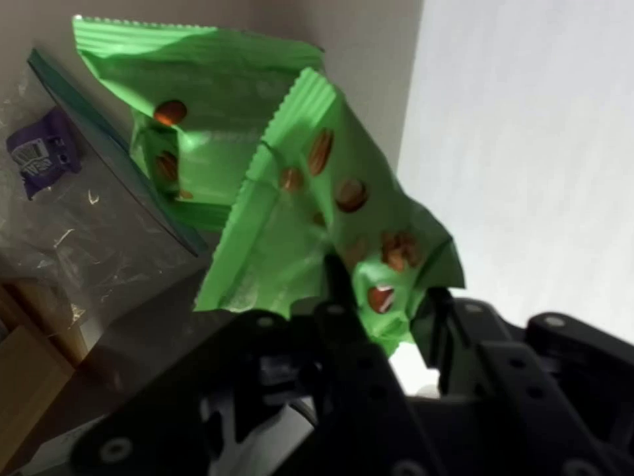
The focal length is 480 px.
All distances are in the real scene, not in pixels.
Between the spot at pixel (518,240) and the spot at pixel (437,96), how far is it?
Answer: 12.2 cm
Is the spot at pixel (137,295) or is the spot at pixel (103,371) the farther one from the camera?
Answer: Looks like the spot at pixel (137,295).
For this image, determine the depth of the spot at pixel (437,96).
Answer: It's about 31.6 cm away.
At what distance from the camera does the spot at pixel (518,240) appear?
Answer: Roughly 35.8 cm.
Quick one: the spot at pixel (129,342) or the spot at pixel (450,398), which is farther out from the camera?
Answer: The spot at pixel (129,342), by depth.
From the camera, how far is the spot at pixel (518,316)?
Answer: 38.8 cm, roughly.
